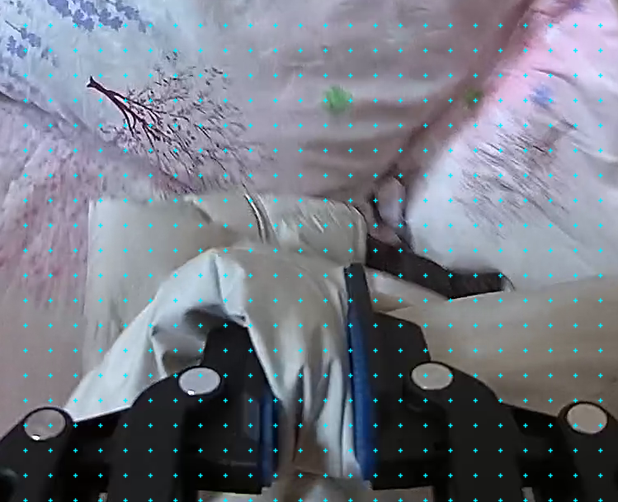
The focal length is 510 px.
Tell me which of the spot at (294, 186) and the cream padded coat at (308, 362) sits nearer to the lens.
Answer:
cream padded coat at (308, 362)
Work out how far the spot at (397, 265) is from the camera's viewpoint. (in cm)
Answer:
44.3
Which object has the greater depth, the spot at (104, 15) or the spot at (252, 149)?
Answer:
spot at (252, 149)
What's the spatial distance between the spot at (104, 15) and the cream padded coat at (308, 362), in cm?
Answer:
28.1
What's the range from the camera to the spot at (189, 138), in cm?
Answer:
33.9
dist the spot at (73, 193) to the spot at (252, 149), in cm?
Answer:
13.1
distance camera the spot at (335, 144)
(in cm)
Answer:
37.9
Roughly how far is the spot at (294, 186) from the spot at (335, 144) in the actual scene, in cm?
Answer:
4.5
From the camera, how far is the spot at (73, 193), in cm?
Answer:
31.7
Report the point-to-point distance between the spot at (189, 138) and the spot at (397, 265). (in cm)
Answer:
21.1
